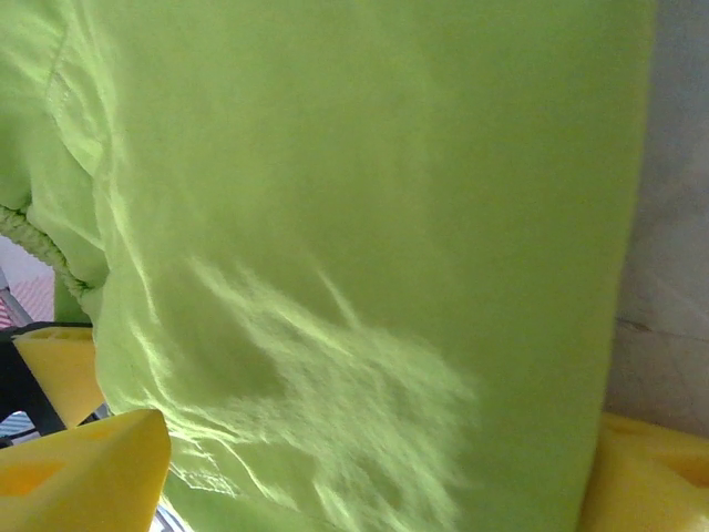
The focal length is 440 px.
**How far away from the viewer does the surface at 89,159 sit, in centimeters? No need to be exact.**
Around 13 centimeters.

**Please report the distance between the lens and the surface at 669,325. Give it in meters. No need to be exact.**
Around 0.08 meters.

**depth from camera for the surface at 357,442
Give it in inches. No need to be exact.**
Around 3 inches.

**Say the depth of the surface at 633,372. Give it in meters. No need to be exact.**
Around 0.08 meters.

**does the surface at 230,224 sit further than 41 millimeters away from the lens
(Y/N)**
Y.

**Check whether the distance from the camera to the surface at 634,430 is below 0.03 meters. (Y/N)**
N.

